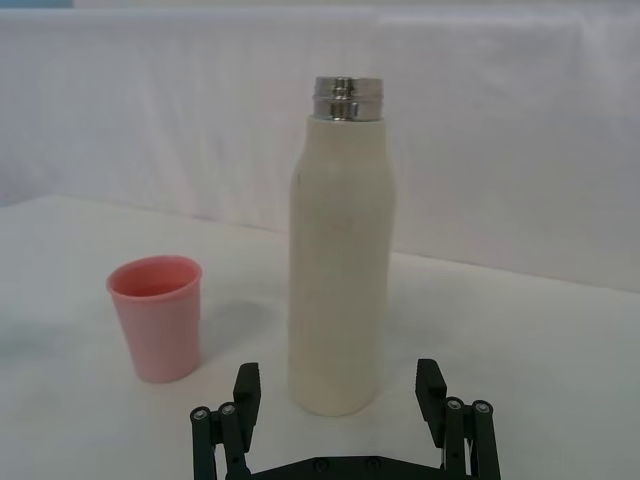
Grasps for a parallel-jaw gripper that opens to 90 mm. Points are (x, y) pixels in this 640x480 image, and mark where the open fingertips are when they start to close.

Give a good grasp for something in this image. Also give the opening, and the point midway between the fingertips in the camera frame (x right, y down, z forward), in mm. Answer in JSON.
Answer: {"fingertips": [[97, 320], [218, 296]], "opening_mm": 89, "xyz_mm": [-126, 48, 307]}

